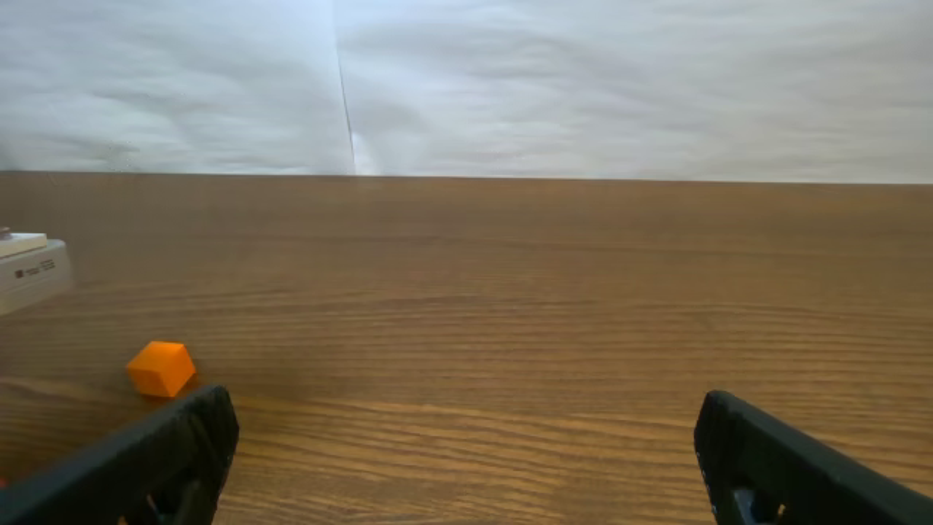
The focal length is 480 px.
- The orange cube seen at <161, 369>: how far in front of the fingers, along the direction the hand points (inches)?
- Roughly 5.6in.
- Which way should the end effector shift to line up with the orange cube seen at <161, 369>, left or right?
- I'd say left.
